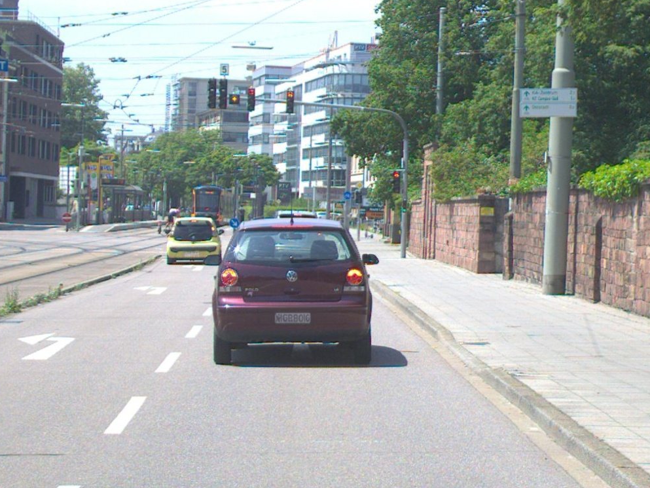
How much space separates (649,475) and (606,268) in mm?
25957

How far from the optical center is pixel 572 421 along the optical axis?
15379 mm

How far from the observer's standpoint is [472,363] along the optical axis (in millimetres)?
22417

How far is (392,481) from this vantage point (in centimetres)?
1258

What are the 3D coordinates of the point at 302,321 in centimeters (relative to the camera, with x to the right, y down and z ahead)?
(-21, 75, 2168)

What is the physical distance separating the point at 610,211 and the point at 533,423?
21985 mm

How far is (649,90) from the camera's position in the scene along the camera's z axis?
257 ft

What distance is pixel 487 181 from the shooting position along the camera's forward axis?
210ft

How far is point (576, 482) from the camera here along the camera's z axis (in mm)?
12583

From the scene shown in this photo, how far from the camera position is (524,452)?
14199 mm

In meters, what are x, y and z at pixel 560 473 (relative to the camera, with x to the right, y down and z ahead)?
(1.38, 1.34, 13.08)

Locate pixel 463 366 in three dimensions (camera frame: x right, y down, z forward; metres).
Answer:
(1.36, 1.19, 21.95)

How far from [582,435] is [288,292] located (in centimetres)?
746

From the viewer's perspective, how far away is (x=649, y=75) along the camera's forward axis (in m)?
79.4

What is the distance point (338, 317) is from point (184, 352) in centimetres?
267

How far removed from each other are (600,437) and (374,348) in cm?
1051

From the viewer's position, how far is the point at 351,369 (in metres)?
21.6
